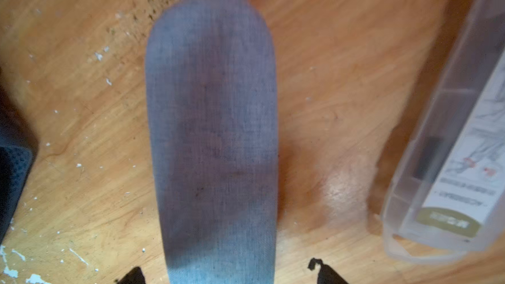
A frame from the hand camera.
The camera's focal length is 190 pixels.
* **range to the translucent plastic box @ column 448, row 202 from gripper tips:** 104 millimeters.
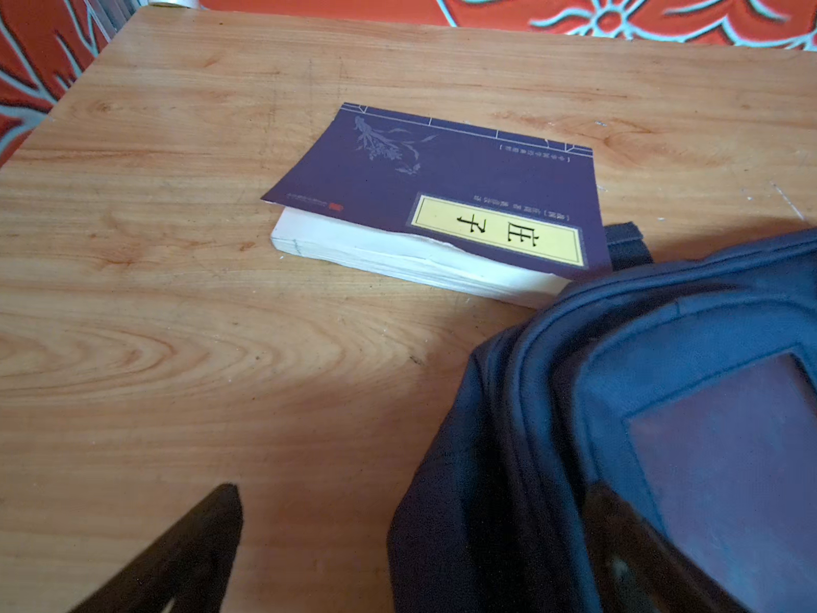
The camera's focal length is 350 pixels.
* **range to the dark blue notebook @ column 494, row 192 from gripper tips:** 185 millimeters.
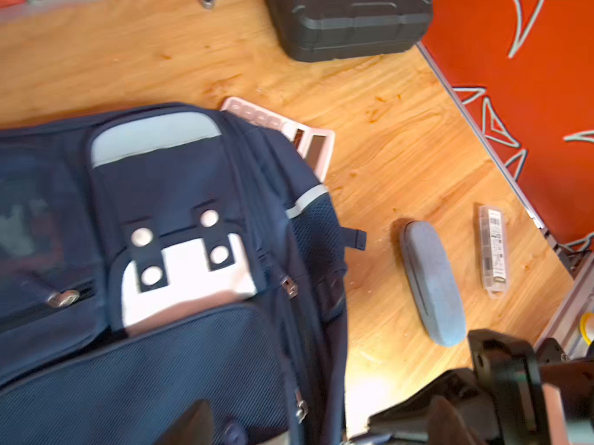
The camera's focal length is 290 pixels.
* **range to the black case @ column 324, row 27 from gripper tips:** 426 millimeters.
